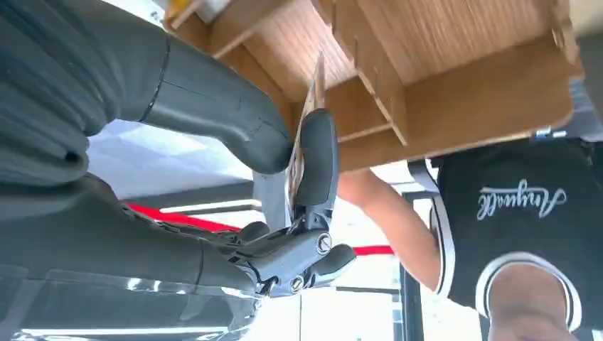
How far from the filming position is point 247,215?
149.73 inches

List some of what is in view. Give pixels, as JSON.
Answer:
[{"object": "thin card", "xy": [313, 89]}]

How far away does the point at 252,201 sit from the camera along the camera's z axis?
376.4 centimetres
